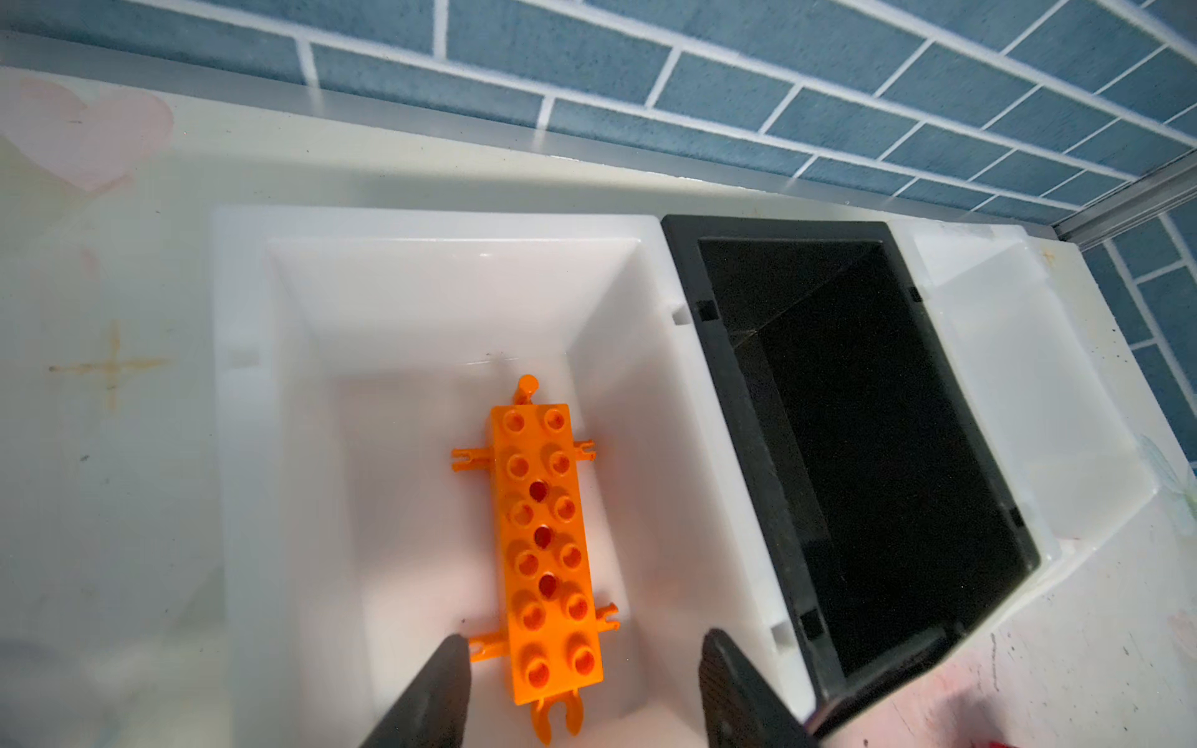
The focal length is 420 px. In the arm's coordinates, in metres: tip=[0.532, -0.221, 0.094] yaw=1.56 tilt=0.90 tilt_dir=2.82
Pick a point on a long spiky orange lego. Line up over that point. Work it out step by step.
Long spiky orange lego: at (547, 544)
Going straight down, the gripper lands at: (528, 617)
Error right in the image ≈ 0.007 m
Error up in the image ≈ 0.023 m
Image right, in the arm's axes = (cos(yaw), sin(yaw)) = (cos(1.56), sin(1.56)) = (0.011, 1.000)
Image up, in the arm's axes = (-sin(yaw), cos(yaw)) = (-1.000, 0.011)
Move = error right × image right + error up × image up = 0.007 × (0.011, 1.000) + 0.023 × (-1.000, 0.011) = (-0.023, 0.007) m
New position = tip + move = (0.532, -0.221) + (-0.023, 0.007) = (0.509, -0.214) m
Distance to move = √((-0.023)² + 0.007²) = 0.024 m
Lined up to begin with (within 0.02 m)? 0.024 ≥ 0.02, so no
